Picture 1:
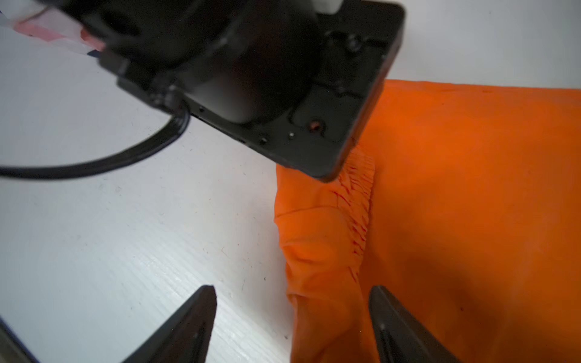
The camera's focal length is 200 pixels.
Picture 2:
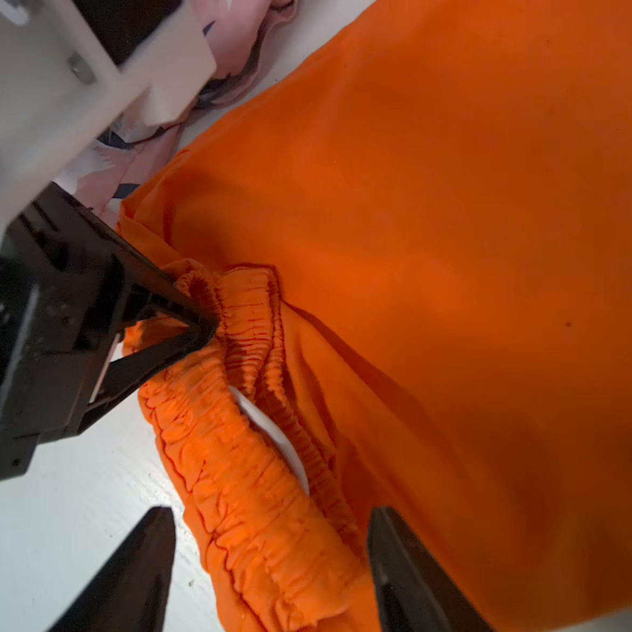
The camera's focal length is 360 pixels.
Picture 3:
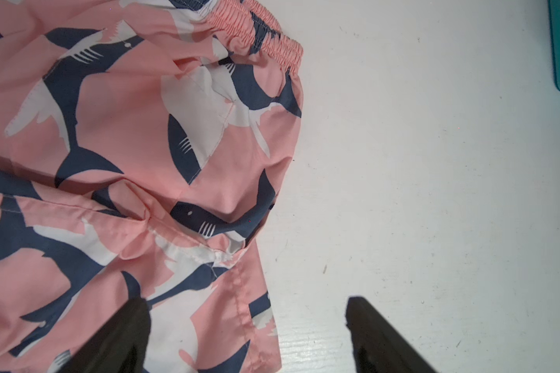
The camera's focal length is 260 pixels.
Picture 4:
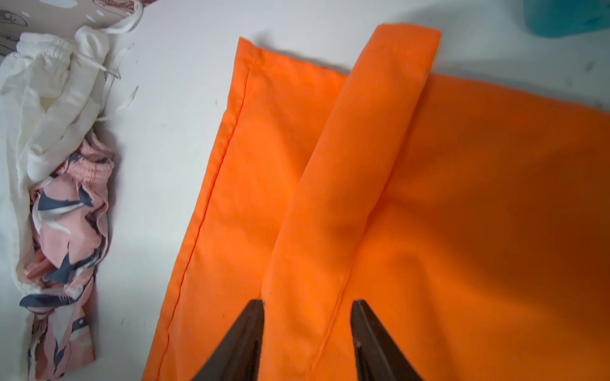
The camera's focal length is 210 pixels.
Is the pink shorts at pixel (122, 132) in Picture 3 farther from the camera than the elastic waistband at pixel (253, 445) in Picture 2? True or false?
True
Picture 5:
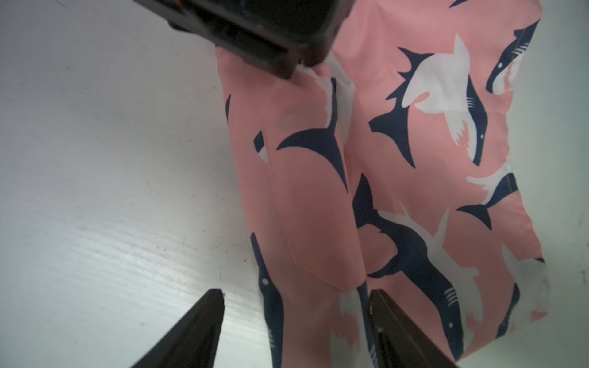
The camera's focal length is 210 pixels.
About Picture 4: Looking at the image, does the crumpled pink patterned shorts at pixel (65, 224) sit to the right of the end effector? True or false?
False
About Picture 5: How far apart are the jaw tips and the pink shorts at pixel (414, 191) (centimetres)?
~14.3 cm
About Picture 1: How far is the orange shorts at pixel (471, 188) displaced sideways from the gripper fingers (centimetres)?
16.4 cm to the right
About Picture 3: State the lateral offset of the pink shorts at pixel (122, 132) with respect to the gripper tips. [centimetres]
8.6 cm to the left
